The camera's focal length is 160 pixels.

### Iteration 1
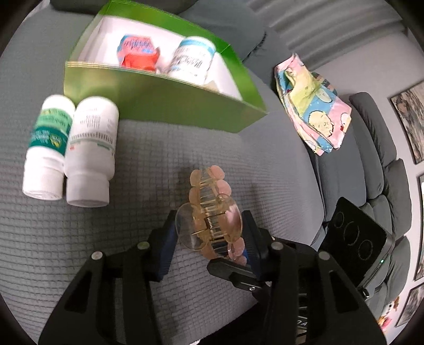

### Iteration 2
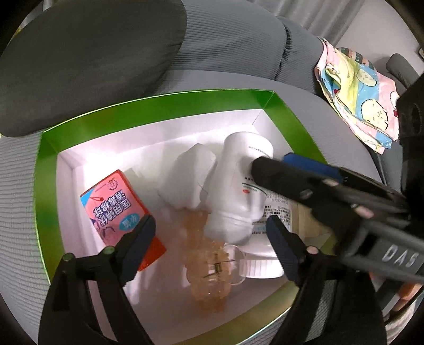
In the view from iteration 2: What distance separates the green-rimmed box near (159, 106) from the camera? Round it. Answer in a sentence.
The camera sees the green-rimmed box near (159, 106) at a depth of 5 inches.
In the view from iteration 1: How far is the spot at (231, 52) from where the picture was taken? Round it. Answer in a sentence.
The spot at (231, 52) appears at a camera distance of 10 inches.
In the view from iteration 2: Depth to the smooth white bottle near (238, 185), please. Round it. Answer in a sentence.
From where the picture was taken, the smooth white bottle near (238, 185) is about 4 inches away.
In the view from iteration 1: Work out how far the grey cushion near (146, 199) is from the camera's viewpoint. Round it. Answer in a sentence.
Looking through the camera, the grey cushion near (146, 199) is about 5 inches away.
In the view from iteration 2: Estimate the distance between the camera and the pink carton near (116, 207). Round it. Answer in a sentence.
The distance from the camera to the pink carton near (116, 207) is 4 inches.
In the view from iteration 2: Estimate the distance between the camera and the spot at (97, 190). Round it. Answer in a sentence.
The spot at (97, 190) is at a depth of 4 inches.
